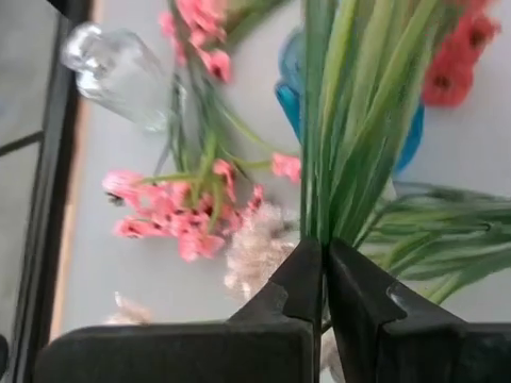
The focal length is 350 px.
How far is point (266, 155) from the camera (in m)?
0.308
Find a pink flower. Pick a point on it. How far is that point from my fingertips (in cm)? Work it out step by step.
Where the fingertips would meet: at (323, 255), depth ≈ 11.0 cm
Pink flower: at (216, 59), depth ≈ 34.7 cm
Ahead = object depth − fingertip depth = 34.7 − 11.0 = 23.7 cm
Right of the fingertips ≈ -8.6 cm
Down from the fingertips ≈ -15.6 cm
Straight-line distance = √(ahead² + right² + down²) = √(23.7² + (-8.6)² + (-15.6)²) = 29.6 cm
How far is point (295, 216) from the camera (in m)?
0.277
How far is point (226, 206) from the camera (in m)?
0.288
